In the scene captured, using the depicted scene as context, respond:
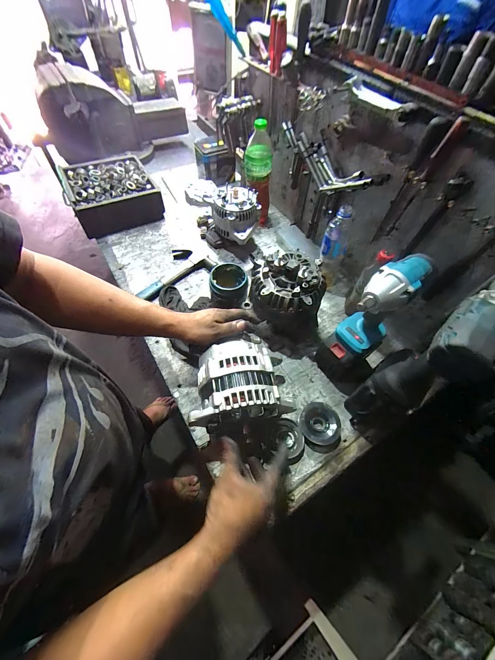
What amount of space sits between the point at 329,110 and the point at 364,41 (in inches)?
4.43

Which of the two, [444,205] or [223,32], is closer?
[444,205]

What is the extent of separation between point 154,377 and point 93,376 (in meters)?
1.188

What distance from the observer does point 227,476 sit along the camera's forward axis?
375mm

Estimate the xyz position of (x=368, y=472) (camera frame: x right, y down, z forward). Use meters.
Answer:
(0.726, 0.855, 1.578)

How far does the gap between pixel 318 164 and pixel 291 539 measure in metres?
1.754

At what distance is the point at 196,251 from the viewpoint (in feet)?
2.486

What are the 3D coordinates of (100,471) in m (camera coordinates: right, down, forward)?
(-0.177, 0.171, 0.316)

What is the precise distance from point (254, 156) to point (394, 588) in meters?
1.712

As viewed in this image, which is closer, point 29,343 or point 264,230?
point 29,343

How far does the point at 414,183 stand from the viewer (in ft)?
1.571

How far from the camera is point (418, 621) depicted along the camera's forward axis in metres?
0.958

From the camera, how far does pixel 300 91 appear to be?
0.555 metres

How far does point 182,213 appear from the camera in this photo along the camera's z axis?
0.887 metres

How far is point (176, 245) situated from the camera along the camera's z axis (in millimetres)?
788

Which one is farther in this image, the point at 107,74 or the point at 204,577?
the point at 107,74

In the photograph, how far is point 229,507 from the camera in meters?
0.351

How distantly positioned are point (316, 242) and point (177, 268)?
0.429 metres

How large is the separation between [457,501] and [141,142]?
2136 mm

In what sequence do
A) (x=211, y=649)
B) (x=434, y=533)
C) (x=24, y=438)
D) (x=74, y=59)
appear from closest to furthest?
(x=24, y=438) < (x=211, y=649) < (x=434, y=533) < (x=74, y=59)

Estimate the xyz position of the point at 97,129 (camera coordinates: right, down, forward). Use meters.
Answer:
(-0.551, -0.738, 0.965)

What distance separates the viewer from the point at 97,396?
0.351 m

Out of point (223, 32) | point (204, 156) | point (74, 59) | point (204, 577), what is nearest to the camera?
point (204, 577)
